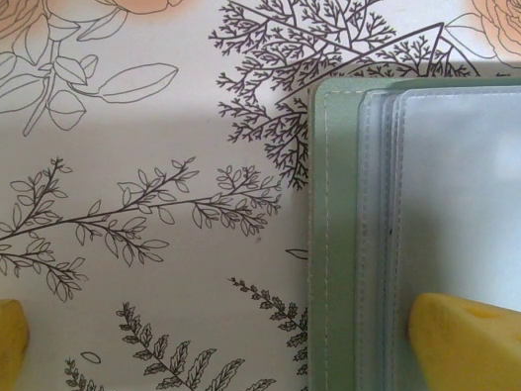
Say whether I should move up or down, in my camera's view, to point at the small sage-green folding wallet.
[A] down
[B] up
Answer:
B
I'd like the distance from the camera to the small sage-green folding wallet.
[A] 655 millimeters
[B] 174 millimeters
[C] 90 millimeters
[D] 338 millimeters
Answer:
C
The small sage-green folding wallet — left of the gripper or not?
[A] Yes
[B] No
Answer:
B
